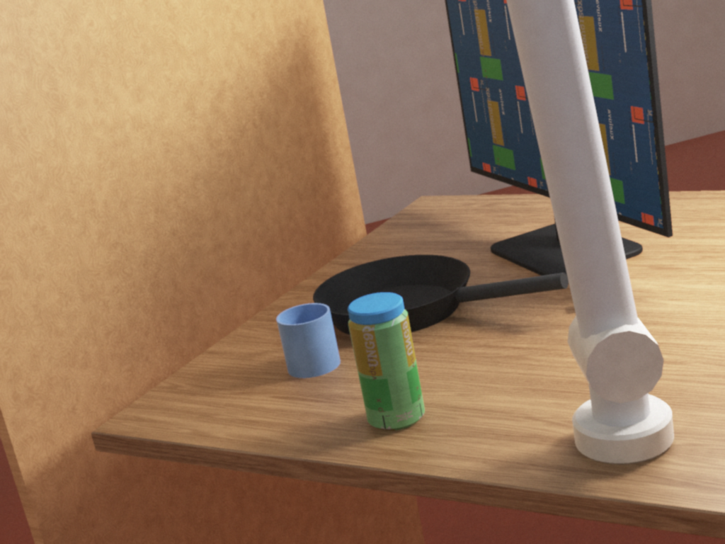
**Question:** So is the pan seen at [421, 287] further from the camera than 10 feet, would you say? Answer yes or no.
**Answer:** no

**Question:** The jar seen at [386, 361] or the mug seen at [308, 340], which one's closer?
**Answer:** the jar

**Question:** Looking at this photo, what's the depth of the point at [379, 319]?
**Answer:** 4.2 feet

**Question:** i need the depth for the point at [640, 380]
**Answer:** 3.7 feet

